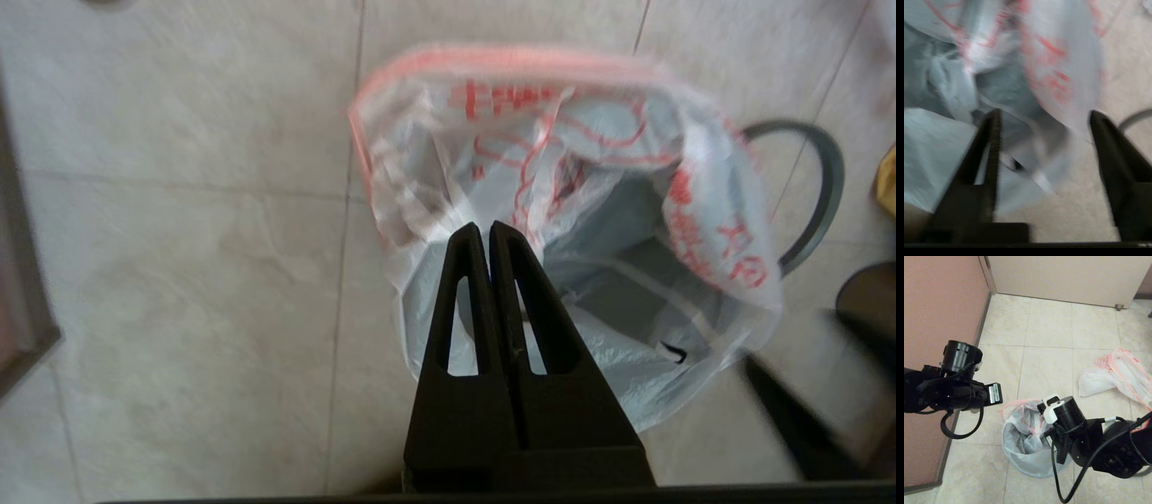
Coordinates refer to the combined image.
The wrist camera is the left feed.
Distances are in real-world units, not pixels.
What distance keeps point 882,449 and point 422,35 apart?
1.26m

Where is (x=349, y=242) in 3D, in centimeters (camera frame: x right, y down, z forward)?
(-11.6, -1.9, 53.2)

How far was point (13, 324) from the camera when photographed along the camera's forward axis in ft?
1.46

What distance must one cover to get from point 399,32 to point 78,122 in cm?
32.4

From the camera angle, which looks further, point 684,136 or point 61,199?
point 61,199

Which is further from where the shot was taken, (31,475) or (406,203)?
(31,475)

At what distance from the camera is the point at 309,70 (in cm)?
45.6

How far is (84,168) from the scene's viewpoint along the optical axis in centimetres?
44.8

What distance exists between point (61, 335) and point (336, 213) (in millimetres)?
338

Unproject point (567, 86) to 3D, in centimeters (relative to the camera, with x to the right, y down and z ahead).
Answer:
(6.5, -9.3, 24.4)

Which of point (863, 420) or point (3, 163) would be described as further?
point (863, 420)

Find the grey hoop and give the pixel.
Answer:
(825, 182)

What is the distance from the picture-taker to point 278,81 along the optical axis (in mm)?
454

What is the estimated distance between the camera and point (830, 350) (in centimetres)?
79.6

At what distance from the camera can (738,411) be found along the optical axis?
81.5 centimetres

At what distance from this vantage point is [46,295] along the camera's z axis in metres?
0.48

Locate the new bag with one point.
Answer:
(560, 211)

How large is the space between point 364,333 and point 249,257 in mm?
168

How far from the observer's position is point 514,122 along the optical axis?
0.24 m
